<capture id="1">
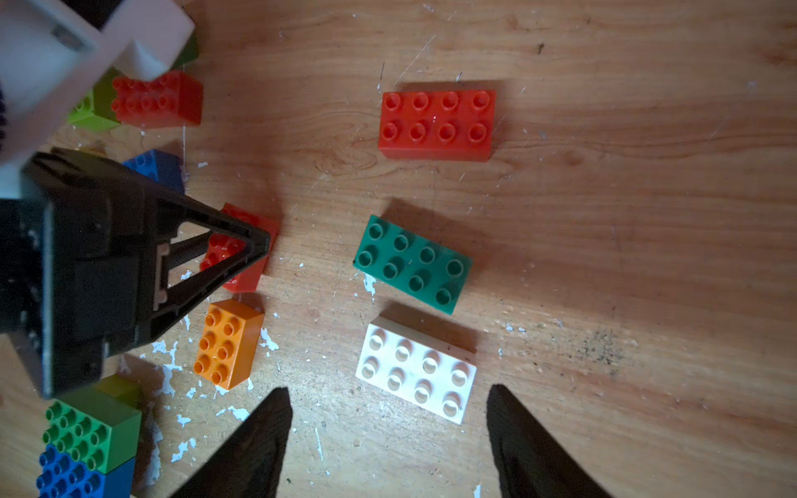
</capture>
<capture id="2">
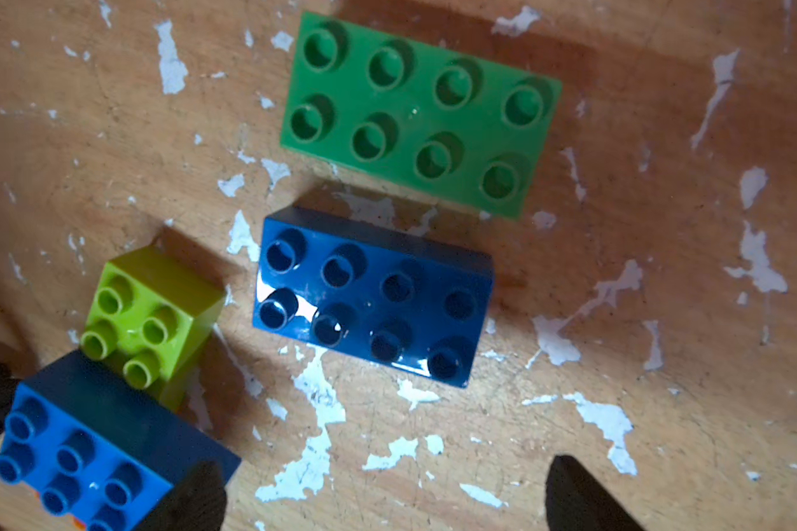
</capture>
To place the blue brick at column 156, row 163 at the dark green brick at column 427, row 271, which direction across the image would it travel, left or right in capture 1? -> right
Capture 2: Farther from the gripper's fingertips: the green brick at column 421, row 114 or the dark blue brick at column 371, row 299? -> the green brick
